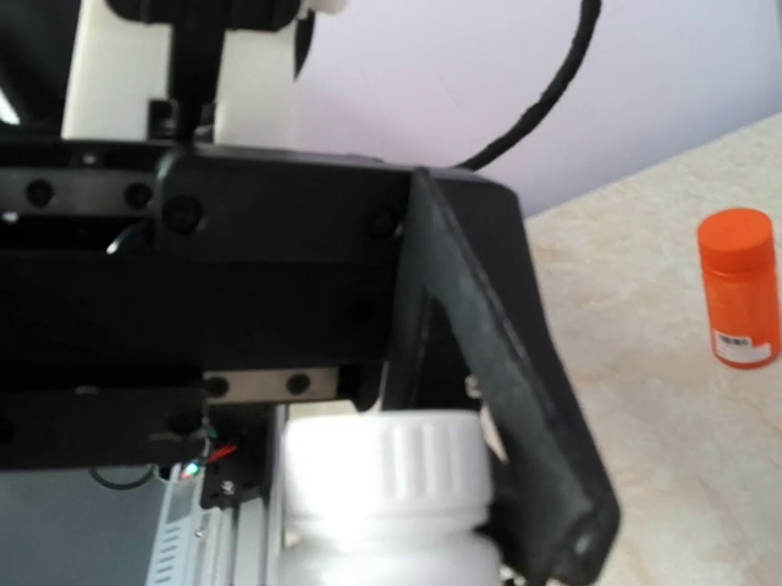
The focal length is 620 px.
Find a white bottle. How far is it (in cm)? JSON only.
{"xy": [389, 488], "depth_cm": 7.4}
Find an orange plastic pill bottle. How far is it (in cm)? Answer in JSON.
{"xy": [734, 237], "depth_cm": 37.2}
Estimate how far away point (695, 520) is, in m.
0.342
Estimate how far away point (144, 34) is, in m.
0.118
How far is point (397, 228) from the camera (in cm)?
12.6
